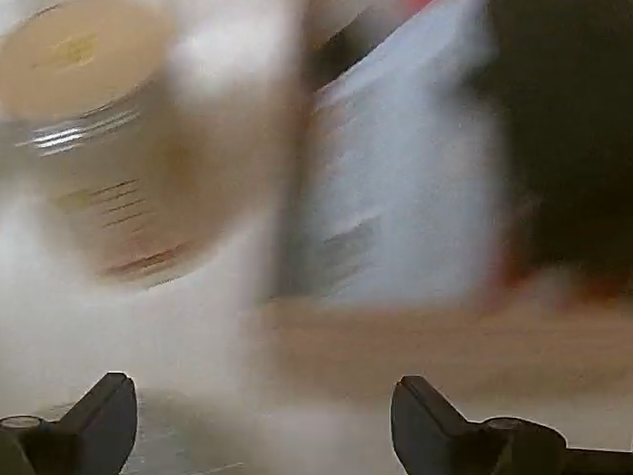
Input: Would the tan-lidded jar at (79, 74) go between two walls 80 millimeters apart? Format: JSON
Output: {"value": true}
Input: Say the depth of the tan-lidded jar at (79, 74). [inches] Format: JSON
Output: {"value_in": 9.5}
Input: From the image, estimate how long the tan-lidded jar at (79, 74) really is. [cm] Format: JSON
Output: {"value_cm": 11.6}
